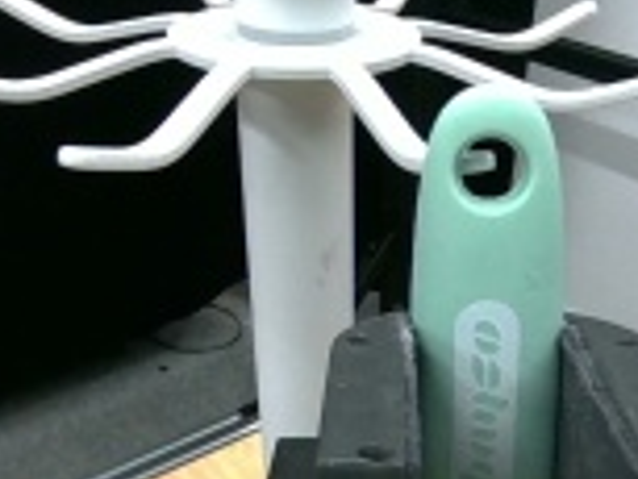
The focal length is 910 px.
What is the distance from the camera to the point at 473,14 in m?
1.432

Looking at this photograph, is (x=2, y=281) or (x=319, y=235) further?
(x=2, y=281)

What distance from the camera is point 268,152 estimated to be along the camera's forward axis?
14.5cm

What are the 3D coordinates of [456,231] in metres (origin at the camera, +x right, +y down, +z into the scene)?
(0.015, -0.001, 0.095)

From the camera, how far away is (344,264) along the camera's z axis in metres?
0.160

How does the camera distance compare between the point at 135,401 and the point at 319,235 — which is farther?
the point at 135,401

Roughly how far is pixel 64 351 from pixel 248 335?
0.415 metres

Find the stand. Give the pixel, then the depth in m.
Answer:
[298, 106], 0.141 m

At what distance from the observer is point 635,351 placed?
9.2cm

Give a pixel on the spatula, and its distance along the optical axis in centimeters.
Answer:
(489, 460), 10.5 centimeters

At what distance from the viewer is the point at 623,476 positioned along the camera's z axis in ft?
0.245

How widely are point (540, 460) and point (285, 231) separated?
62 millimetres

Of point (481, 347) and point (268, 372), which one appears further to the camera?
point (268, 372)

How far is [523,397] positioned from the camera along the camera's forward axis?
0.101m

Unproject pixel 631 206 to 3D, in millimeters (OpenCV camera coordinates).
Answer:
(580, -62, 1644)

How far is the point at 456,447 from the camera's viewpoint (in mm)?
106

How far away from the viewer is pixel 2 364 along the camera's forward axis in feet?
5.150

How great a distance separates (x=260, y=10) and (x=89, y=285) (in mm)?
1526

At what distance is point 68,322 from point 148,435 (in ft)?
0.790
